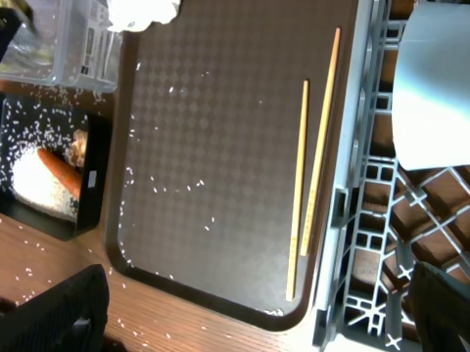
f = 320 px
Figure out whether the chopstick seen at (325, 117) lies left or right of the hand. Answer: right
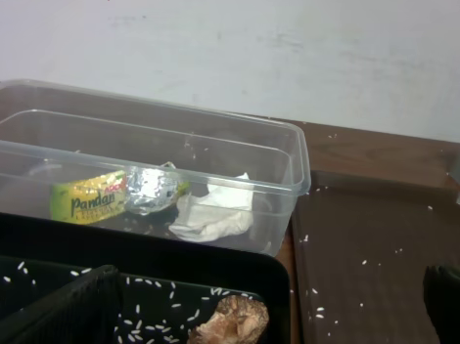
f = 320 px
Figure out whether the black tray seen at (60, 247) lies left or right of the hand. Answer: left
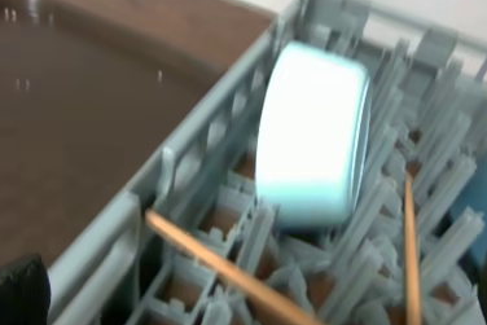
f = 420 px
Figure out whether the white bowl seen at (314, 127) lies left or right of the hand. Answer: right
